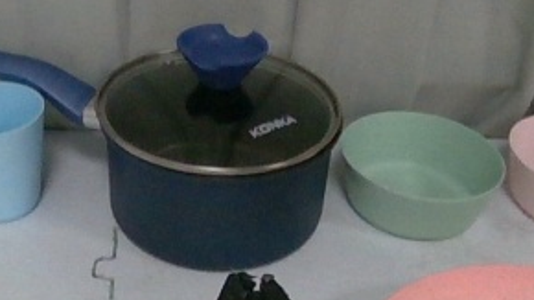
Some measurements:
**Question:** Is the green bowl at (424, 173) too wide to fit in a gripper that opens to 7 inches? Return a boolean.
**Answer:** False

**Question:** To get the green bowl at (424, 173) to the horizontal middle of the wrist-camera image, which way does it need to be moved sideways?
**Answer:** Left.

